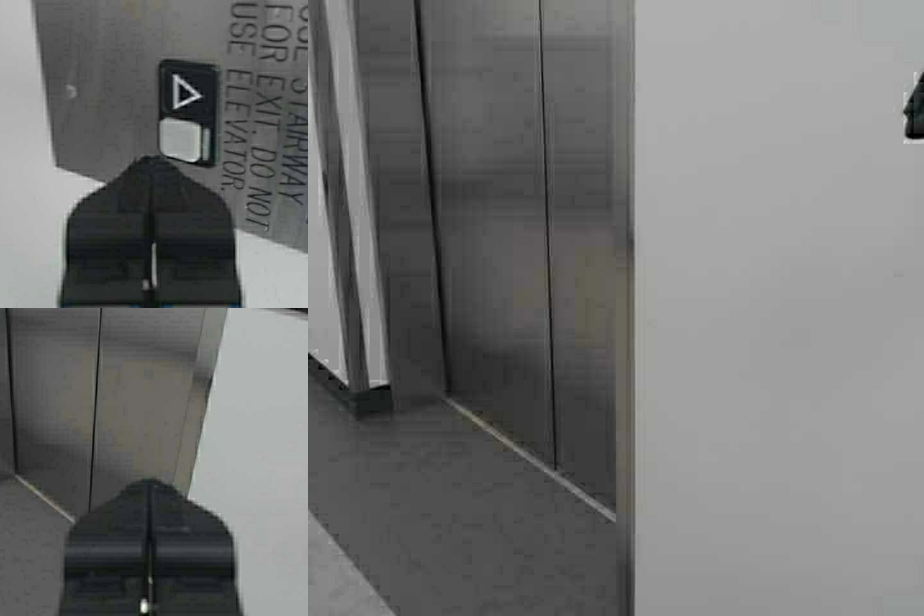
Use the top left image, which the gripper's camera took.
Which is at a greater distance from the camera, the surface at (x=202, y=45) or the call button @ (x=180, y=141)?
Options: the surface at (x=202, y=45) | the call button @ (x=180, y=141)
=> the call button @ (x=180, y=141)
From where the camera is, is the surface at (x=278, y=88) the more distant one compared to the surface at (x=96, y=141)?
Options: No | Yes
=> No
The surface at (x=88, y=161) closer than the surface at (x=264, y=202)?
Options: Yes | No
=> No
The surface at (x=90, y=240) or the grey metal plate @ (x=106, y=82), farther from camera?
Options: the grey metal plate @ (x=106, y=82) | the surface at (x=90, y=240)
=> the grey metal plate @ (x=106, y=82)
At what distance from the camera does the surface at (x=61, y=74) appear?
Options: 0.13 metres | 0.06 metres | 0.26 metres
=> 0.26 metres
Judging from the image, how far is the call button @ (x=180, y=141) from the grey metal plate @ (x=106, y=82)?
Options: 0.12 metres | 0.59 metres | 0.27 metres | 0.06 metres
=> 0.06 metres
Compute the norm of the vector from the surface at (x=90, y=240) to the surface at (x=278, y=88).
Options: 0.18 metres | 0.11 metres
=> 0.11 metres
